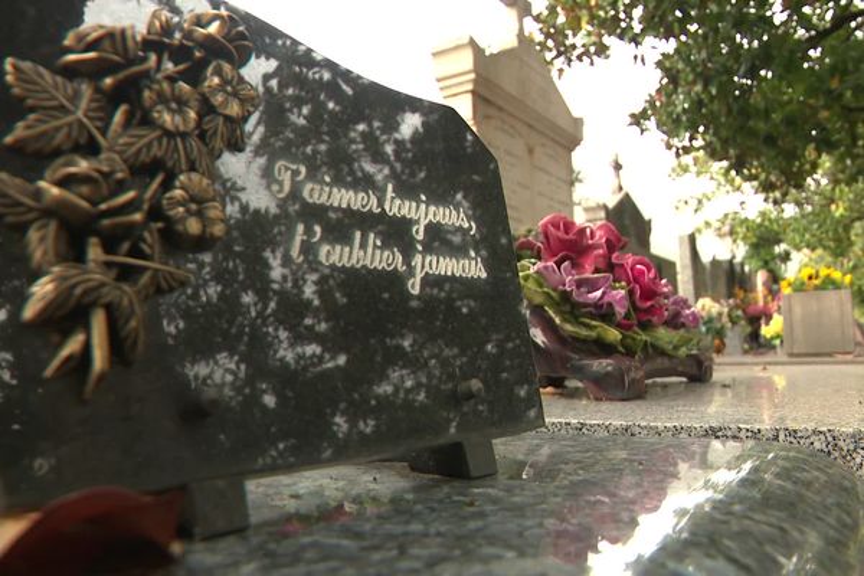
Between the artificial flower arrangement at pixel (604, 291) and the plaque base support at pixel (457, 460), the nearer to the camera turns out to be the plaque base support.
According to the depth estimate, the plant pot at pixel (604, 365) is 1.105 m from the camera.
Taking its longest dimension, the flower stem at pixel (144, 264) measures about 0.050 m.
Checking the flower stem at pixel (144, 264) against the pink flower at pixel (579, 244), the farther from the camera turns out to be the pink flower.
